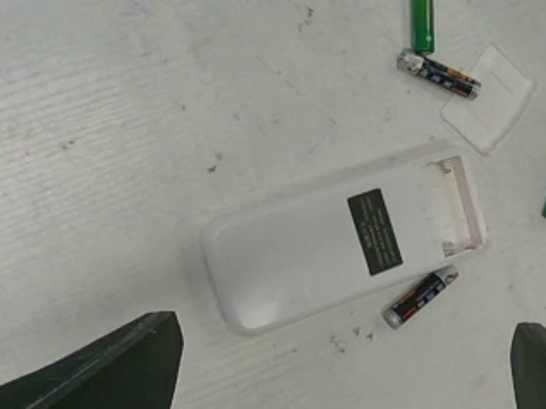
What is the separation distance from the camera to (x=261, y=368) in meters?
0.308

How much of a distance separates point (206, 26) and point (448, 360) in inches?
7.69

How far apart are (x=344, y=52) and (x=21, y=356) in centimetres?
19.3

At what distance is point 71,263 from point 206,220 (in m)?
0.058

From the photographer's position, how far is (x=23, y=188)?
28.7cm

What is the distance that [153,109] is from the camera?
300 mm

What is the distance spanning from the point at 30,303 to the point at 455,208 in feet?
0.639

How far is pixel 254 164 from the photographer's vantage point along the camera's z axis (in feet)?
1.014

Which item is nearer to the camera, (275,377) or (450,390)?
(275,377)

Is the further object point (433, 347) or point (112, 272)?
point (433, 347)

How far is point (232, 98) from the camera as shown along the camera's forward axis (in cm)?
30.8

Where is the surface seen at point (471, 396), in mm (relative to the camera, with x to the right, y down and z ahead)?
(102, 98, 332)

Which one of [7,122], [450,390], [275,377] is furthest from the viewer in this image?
[450,390]

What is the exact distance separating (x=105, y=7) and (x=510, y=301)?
23.6 centimetres

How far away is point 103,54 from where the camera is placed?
11.65 inches

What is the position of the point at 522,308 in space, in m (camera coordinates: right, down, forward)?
(0.131, 0.054, 0.340)

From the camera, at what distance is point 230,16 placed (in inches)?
12.14

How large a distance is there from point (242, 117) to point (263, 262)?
66 mm

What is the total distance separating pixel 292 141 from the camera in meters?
0.313

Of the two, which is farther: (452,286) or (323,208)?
(452,286)

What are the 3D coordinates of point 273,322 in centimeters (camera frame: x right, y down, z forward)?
(0.1, 5.1, 29.3)

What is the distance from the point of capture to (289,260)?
0.294 metres

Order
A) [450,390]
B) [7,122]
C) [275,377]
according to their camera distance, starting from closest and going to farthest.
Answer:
1. [7,122]
2. [275,377]
3. [450,390]
